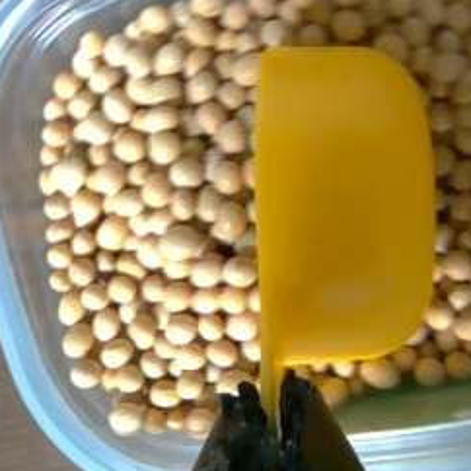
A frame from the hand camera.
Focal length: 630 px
Along its longest axis, how long is the yellow scoop @ column 345, row 156? A rough figure will do.
Around 2 in long.
Judging by the image, how wide do you think the yellow scoop @ column 345, row 156 is? A rough figure will do.
Around 1 in, I'd say.
what depth is the yellow scoop @ column 345, row 156 at
A rough figure will do.
Somewhere near 4 in.
